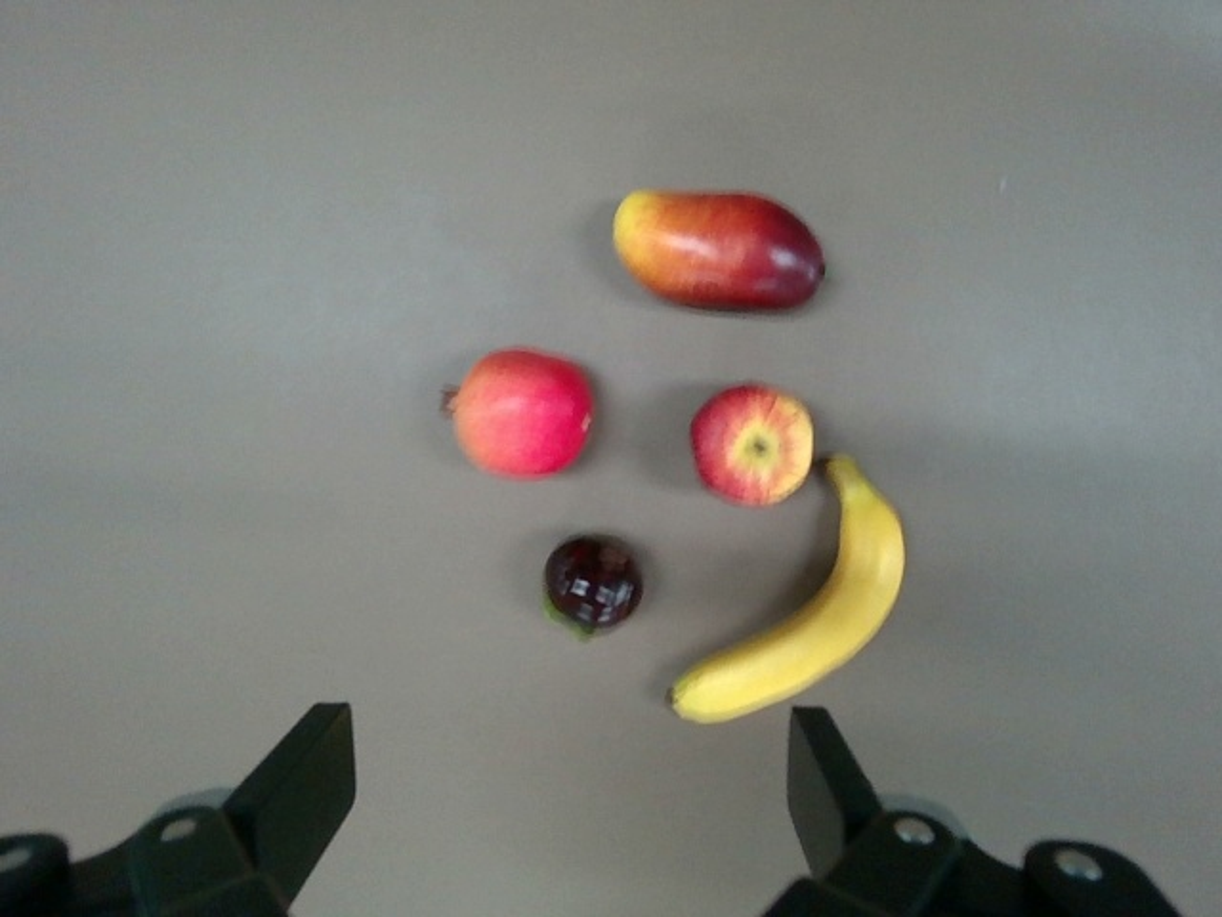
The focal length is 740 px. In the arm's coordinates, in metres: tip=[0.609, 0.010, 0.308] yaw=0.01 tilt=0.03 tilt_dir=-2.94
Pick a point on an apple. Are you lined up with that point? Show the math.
Apple: at (753, 430)
Spot straight below the gripper: (618, 516)
Error right in the picture ≈ 0.078 m
Error up in the picture ≈ 0.057 m
Picture right, in the arm's axes = (cos(yaw), sin(yaw)) = (cos(0.01), sin(0.01)) = (1.000, 0.010)
Picture up, in the arm's axes = (-sin(yaw), cos(yaw)) = (-0.010, 1.000)
Move = error right × picture right + error up × picture up = 0.078 × (1.000, 0.010) + 0.057 × (-0.010, 1.000) = (0.077, 0.058) m
New position = tip + move = (0.609, 0.010) + (0.077, 0.058) = (0.686, 0.068) m
Length of the move = √(0.077² + 0.058²) = 0.096 m
Lined up (within 0.02 m)? 0.096 ≥ 0.02, so no
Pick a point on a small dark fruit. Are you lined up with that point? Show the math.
Small dark fruit: at (592, 574)
Spot straight below the gripper: (618, 516)
Error right in the picture ≈ -0.013 m
Error up in the picture ≈ -0.026 m
Picture right, in the arm's axes = (cos(yaw), sin(yaw)) = (cos(0.01), sin(0.01)) = (1.000, 0.010)
Picture up, in the arm's axes = (-sin(yaw), cos(yaw)) = (-0.010, 1.000)
Move = error right × picture right + error up × picture up = -0.013 × (1.000, 0.010) + (-0.026) × (-0.010, 1.000) = (-0.013, -0.026) m
New position = tip + move = (0.609, 0.010) + (-0.013, -0.026) = (0.596, -0.016) m
Length of the move = √((-0.013)² + (-0.026)²) = 0.029 m
Lined up (within 0.02 m)? 0.029 ≥ 0.02, so no
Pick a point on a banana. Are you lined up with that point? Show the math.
Banana: at (787, 658)
Spot straight below the gripper: (618, 516)
Error right in the picture ≈ 0.103 m
Error up in the picture ≈ -0.084 m
Picture right, in the arm's axes = (cos(yaw), sin(yaw)) = (cos(0.01), sin(0.01)) = (1.000, 0.010)
Picture up, in the arm's axes = (-sin(yaw), cos(yaw)) = (-0.010, 1.000)
Move = error right × picture right + error up × picture up = 0.103 × (1.000, 0.010) + (-0.084) × (-0.010, 1.000) = (0.104, -0.083) m
New position = tip + move = (0.609, 0.010) + (0.104, -0.083) = (0.713, -0.073) m
Length of the move = √(0.104² + (-0.083)²) = 0.133 m
Lined up (within 0.02 m)? 0.133 ≥ 0.02, so no
